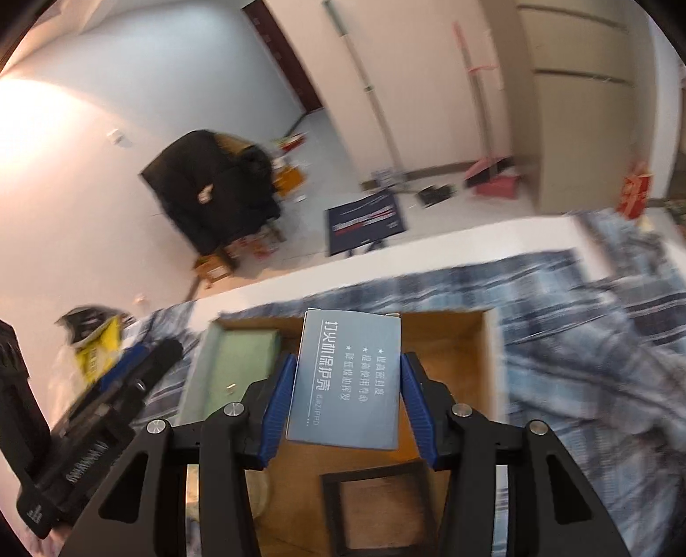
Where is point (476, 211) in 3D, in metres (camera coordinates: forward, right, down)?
(1.191, 0.654, -0.333)

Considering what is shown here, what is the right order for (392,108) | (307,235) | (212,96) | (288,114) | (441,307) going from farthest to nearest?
(288,114)
(212,96)
(307,235)
(392,108)
(441,307)

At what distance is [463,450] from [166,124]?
2.44 meters

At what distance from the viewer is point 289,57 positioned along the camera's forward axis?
9.483ft

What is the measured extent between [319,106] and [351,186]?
8.882ft

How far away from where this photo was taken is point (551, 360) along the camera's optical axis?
133 millimetres

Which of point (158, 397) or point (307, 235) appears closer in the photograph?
point (158, 397)

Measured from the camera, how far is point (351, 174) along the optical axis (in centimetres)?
186.4

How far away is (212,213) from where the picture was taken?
4.072ft

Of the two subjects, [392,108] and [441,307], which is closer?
[441,307]

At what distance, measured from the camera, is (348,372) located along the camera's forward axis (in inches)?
4.31

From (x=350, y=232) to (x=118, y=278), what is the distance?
144.1cm

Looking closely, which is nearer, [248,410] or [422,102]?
[248,410]

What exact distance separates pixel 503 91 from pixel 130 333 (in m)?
1.64

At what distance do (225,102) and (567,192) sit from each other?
2.92 m

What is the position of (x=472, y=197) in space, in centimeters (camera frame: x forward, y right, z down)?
(125.2, 66.8, -42.2)

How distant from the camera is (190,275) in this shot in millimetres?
1786

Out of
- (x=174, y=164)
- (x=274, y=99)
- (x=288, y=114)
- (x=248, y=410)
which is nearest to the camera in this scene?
(x=248, y=410)

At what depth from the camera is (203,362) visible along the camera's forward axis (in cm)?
21.9

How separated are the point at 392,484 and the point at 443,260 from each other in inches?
7.33

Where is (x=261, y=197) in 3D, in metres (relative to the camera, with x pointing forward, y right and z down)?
(1.308, -0.415, -0.415)

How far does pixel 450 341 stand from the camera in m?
0.17

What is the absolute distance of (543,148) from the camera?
74.7cm
